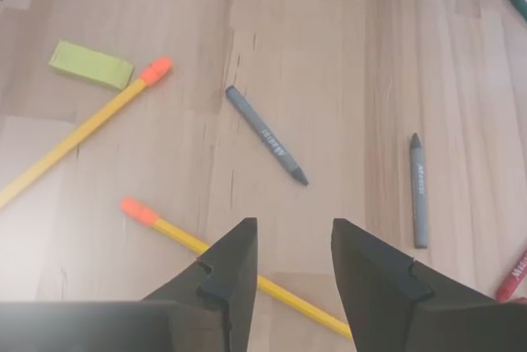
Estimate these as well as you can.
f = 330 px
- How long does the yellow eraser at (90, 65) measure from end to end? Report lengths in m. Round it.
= 0.05
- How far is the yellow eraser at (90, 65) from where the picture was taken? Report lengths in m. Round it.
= 0.22
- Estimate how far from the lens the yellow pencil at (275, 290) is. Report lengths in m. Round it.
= 0.21
